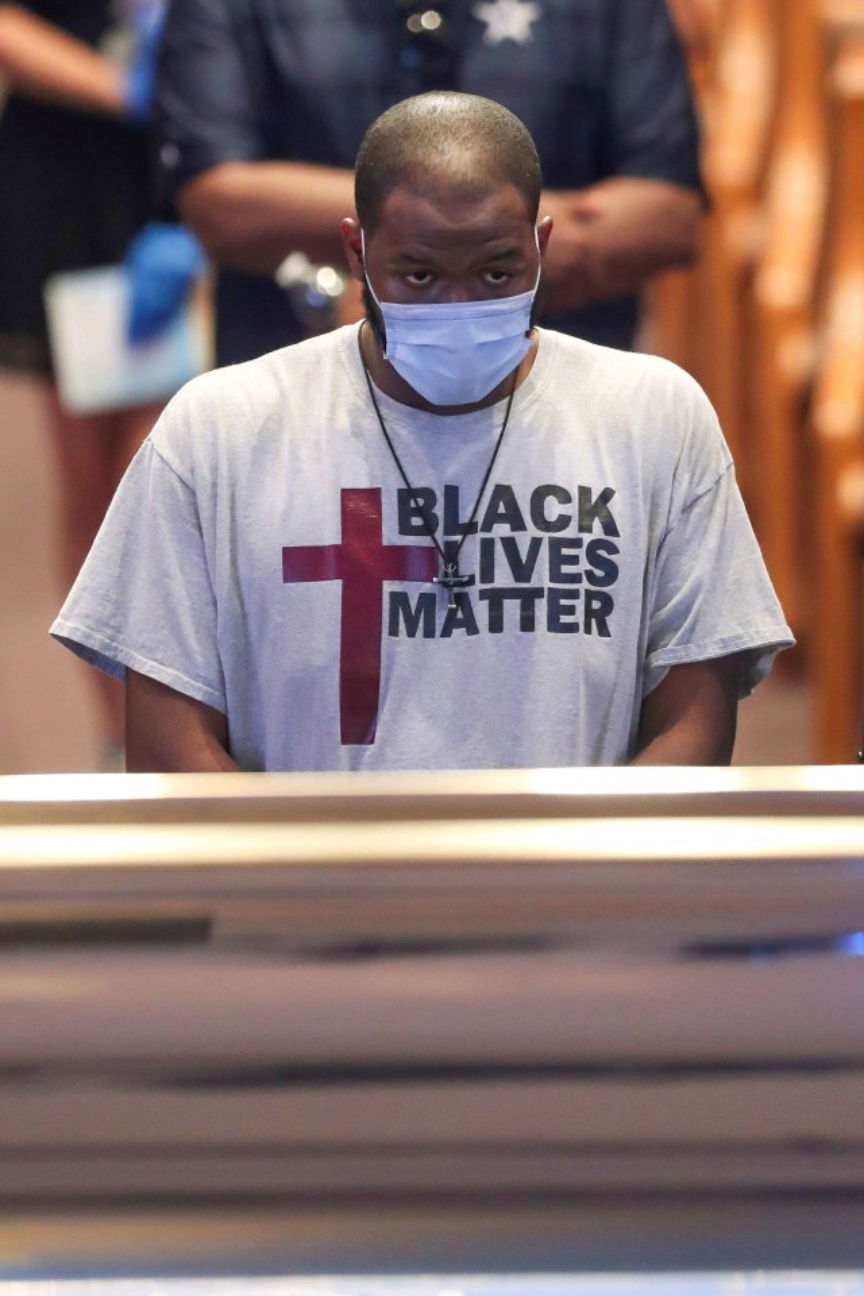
What depth does the camera see the mask ear loop at 373,292 at? Give it in meters. Roughly is fine. Digits only.
Answer: 2.1
What's the minimum gripper opening that fits around the blue latex glove at 159,278? Give it in meters. Roughly is fine. Digits only.
Answer: 0.1
From this photo, how wide is the white paper booklet? Give it in meters. Roughly is fine. Digits only.
Answer: 0.2
camera to the shirt sleeve at 147,589 distance pls
Give it in meters. Roughly is fine. Digits only.
Answer: 2.1
